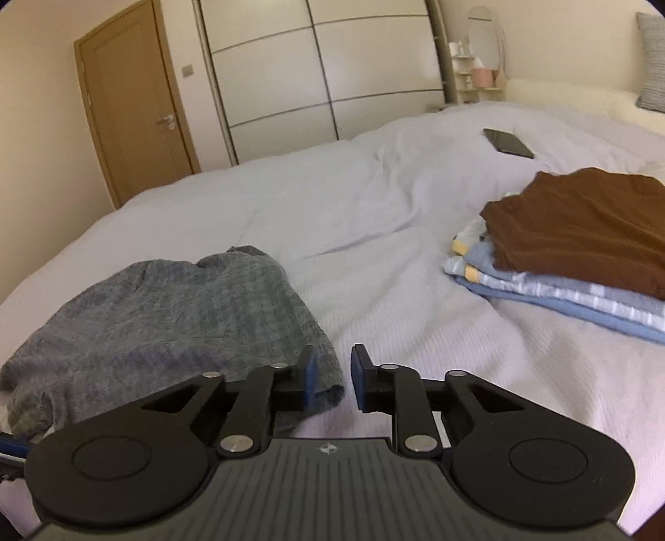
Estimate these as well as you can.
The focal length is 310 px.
Distance of the phone at (508, 142) from the lens? Roughly is fine. Write numbers in words. Answer: Fifty centimetres
Camera distance of point (576, 249)? Roughly is fine. Write numbers in words. Answer: Twenty-one centimetres
How far back from the lens is point (227, 40)? Roughly is fine. Write numbers in words. Answer: One hundred sixty-six centimetres
What is the direct line distance between the phone at (508, 142) and point (342, 57)? Roughly is fine. Write numbers in words. Answer: One hundred ninety-seven centimetres
Check the photo: how much farther is point (379, 60) than point (512, 214)? Roughly is fine. Write numbers in words. Answer: One hundred sixty centimetres
Report the depth value at point (485, 130). Roughly is fine. Write numbers in words. Answer: Fifty-seven centimetres
distance from camera to point (299, 20)? Roughly is fine. Write numbers in words. Answer: One hundred sixty-five centimetres
How distant is point (299, 20) from point (485, 130)? Roughly is fine. Write numbers in words. Answer: Two hundred three centimetres
